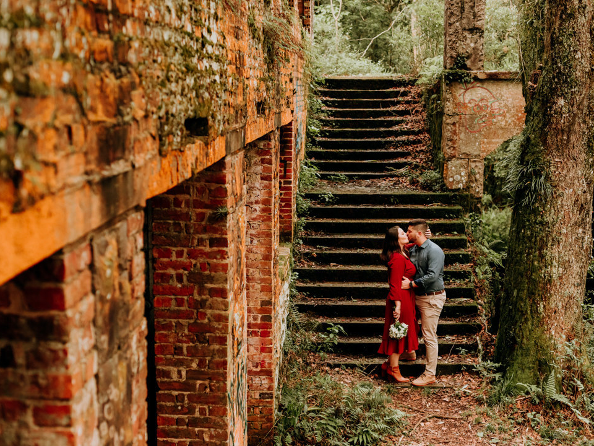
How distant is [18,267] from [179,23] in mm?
1672

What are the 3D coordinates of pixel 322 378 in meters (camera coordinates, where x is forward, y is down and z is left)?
(7.15, 1.96, -0.32)

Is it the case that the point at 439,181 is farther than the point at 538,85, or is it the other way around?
the point at 439,181

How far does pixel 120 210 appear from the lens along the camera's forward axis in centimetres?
192

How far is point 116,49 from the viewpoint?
189 cm

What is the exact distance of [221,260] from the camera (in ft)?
11.3

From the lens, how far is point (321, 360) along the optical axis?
7826 mm

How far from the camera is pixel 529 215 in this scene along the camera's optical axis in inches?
267

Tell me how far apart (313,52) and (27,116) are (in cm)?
1137

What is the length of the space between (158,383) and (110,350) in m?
1.70

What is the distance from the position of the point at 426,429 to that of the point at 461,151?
5.70 m

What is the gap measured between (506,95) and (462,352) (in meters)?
5.14

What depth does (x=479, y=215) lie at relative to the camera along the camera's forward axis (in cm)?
1048

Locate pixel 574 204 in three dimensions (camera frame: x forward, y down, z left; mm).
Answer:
(6643, -214, -3262)

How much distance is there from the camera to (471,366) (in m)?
7.72

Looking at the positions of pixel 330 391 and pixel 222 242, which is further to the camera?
pixel 330 391

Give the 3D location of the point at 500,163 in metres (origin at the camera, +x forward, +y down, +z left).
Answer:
(7.80, -0.82, -2.81)

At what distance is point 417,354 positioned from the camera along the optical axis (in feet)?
26.3

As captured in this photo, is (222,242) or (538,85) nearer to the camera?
(222,242)

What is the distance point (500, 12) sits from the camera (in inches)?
591

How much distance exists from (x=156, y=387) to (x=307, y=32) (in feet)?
31.8

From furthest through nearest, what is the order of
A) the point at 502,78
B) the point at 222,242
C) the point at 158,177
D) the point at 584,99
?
the point at 502,78 > the point at 584,99 > the point at 222,242 > the point at 158,177

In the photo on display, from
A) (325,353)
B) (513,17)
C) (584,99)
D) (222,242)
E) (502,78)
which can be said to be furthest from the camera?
(513,17)
